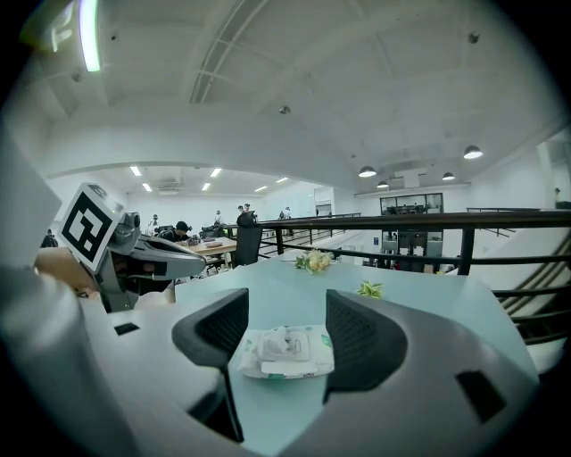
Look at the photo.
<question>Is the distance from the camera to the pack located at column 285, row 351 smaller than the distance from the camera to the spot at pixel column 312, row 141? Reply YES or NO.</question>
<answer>YES.</answer>
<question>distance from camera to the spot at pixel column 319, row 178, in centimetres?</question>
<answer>417.3 cm.</answer>
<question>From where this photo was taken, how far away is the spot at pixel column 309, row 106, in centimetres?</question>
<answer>234.0 cm.</answer>
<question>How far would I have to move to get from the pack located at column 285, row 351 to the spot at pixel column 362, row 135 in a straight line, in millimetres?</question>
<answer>4624 mm.</answer>
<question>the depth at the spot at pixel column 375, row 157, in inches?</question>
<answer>162.8 in.</answer>
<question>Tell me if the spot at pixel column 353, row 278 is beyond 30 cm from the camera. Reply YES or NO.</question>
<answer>YES.</answer>
